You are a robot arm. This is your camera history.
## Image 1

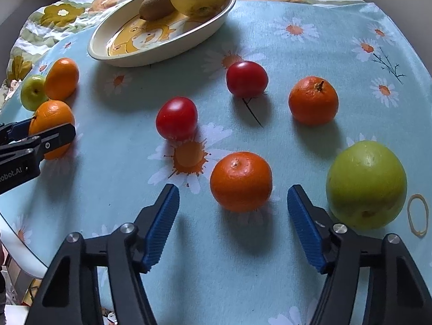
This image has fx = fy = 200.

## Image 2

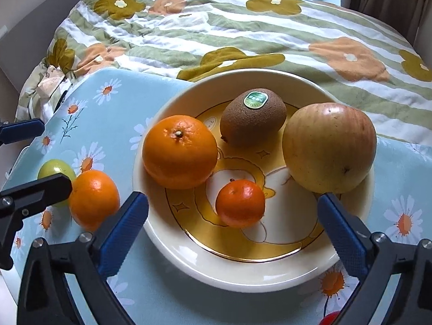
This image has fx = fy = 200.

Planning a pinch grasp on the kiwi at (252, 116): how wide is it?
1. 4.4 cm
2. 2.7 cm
1. 4.4 cm
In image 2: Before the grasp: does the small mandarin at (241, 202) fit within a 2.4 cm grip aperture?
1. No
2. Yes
1. No
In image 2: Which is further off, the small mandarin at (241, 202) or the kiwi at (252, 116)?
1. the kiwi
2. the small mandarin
1. the kiwi
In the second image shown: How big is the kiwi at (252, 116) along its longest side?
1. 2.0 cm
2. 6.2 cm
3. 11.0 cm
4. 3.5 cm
2. 6.2 cm
